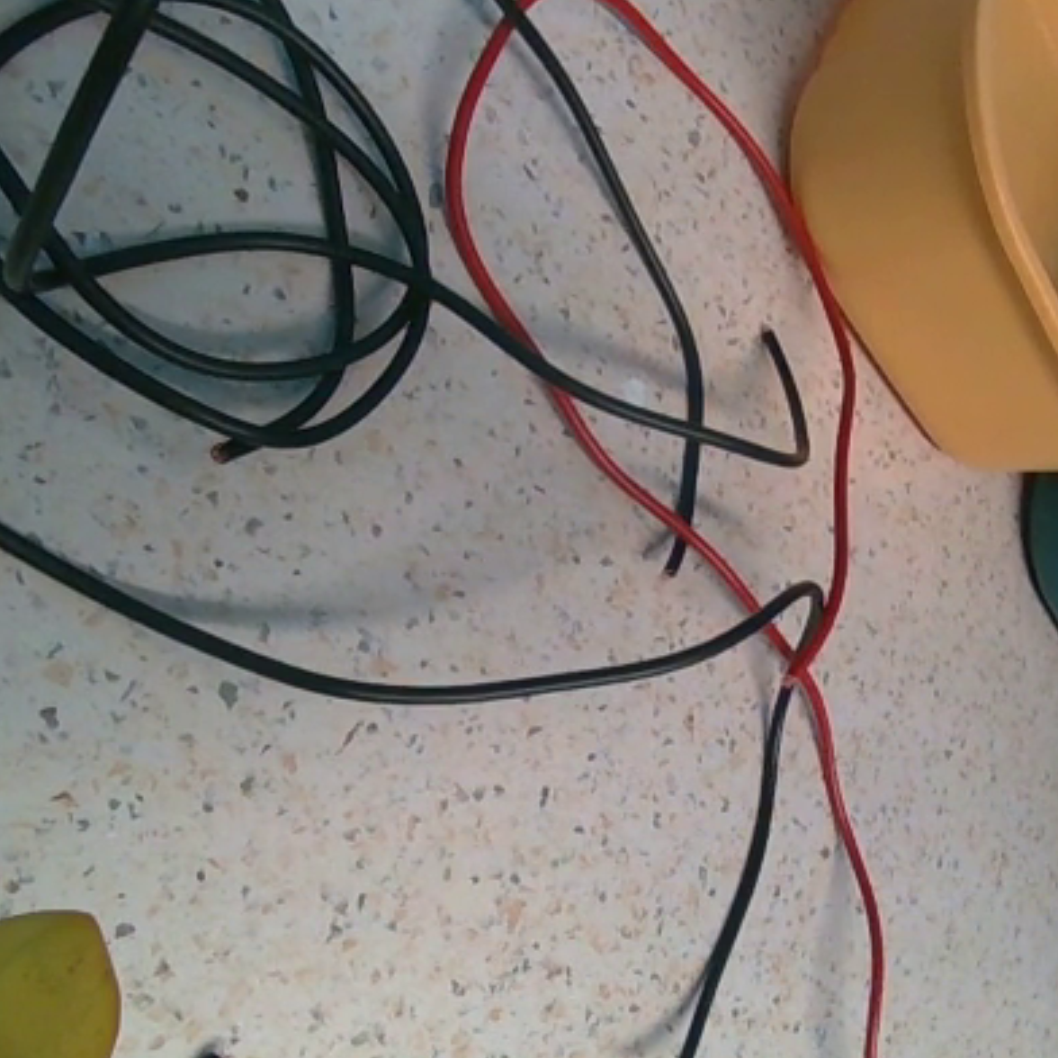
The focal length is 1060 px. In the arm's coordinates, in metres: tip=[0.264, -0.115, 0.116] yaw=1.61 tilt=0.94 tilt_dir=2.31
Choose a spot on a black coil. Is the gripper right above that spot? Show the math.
Black coil: at (163, 244)
Going straight down, the gripper lands at: (161, 838)
Offset right in the image ~ -0.005 m
Offset up in the image ~ 0.095 m
Image right, in the arm's axes = (cos(yaw), sin(yaw)) = (cos(1.61), sin(1.61)) = (-0.039, 0.999)
Image up, in the arm's axes = (-sin(yaw), cos(yaw)) = (-0.999, -0.039)
Move = offset right * image right + offset up * image up = -0.005 * (-0.039, 0.999) + 0.095 * (-0.999, -0.039) = (-0.095, -0.009) m
New position = tip + move = (0.264, -0.115) + (-0.095, -0.009) = (0.169, -0.124) m
Distance to move = sqrt((-0.095)**2 + (-0.009)**2) = 0.095 m
Lined up (within 0.02 m)? 0.095 >= 0.02, so no
